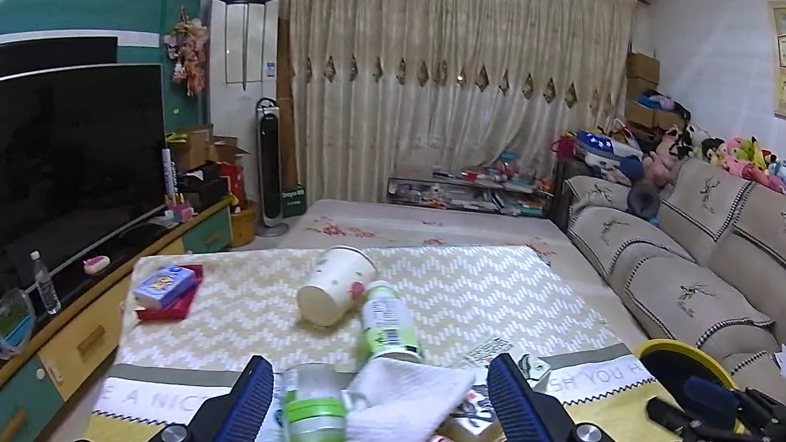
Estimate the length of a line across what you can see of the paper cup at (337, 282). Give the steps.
Physical span ≈ 10.6 cm
Opposite edges: (308, 324), (360, 250)
Span in the image = √((360 - 308)² + (324 - 250)²) = 90 px
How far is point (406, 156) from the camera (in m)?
2.826
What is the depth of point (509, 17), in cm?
211.6
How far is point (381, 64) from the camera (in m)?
2.457
